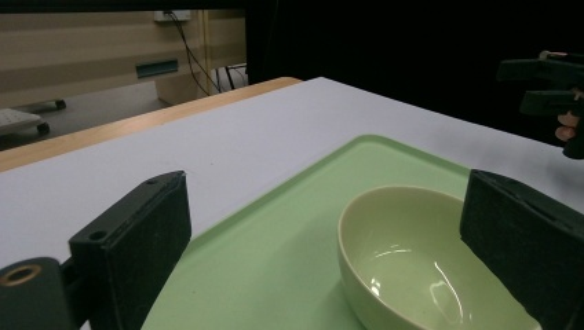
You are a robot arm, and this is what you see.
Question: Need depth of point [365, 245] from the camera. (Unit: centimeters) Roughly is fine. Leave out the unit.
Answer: 24

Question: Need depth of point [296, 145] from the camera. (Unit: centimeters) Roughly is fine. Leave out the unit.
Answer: 41

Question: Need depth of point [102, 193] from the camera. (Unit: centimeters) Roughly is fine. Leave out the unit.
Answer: 30

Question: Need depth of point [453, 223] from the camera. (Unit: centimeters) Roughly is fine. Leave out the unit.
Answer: 22

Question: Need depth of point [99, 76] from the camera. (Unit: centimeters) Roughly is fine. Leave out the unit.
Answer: 122

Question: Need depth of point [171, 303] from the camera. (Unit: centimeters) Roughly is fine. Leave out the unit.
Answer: 20

